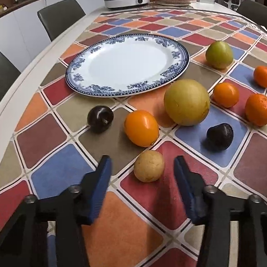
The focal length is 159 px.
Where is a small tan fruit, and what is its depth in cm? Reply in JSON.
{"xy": [149, 166], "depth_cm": 12.3}
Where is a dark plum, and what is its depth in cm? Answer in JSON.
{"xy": [100, 119], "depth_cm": 16.3}
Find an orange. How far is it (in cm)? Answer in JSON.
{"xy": [141, 128], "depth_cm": 14.4}
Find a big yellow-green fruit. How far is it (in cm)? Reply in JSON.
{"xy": [187, 102], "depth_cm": 14.3}
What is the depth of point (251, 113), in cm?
15.2
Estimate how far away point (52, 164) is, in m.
0.151
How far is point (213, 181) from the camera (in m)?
0.128
